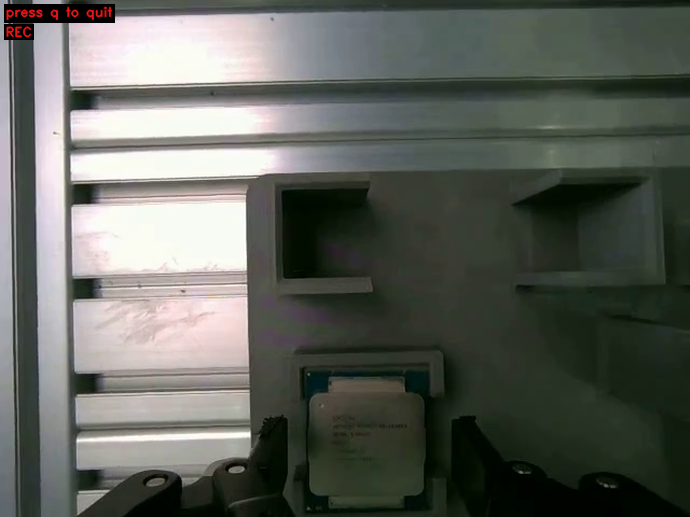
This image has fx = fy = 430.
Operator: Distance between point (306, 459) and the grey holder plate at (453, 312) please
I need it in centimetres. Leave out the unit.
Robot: 8
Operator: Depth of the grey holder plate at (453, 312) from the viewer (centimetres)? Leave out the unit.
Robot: 17
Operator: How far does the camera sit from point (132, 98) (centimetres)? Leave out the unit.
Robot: 18
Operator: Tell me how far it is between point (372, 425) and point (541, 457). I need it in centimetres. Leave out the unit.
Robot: 7
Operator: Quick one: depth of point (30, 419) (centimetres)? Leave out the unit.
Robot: 18
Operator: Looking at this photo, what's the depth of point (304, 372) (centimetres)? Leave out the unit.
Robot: 16
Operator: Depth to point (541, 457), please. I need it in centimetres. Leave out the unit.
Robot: 17
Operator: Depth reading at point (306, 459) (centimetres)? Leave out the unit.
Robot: 16
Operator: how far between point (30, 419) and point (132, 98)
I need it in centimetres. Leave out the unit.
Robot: 14
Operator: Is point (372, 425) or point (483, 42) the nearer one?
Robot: point (372, 425)
